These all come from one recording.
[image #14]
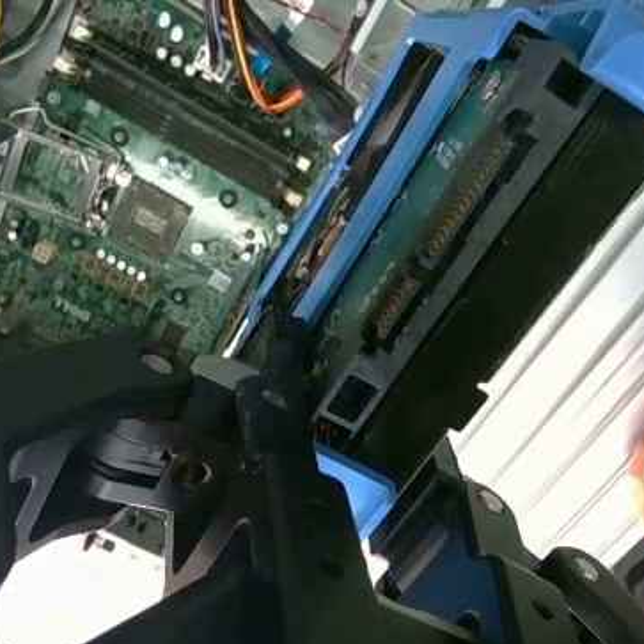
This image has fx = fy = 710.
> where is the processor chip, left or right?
Left.
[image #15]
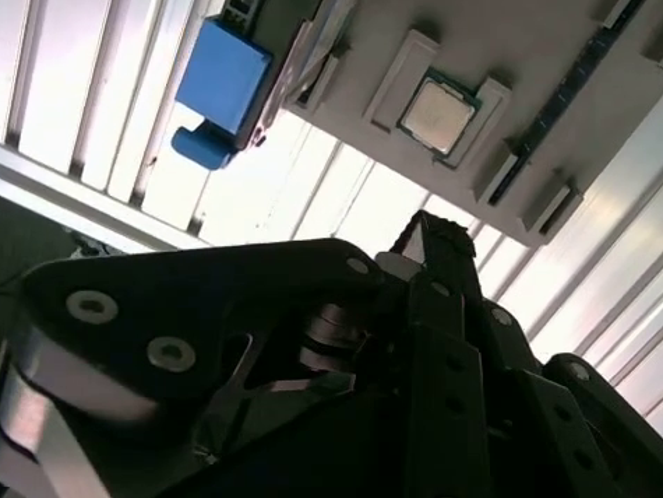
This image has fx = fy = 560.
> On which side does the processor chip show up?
Right.
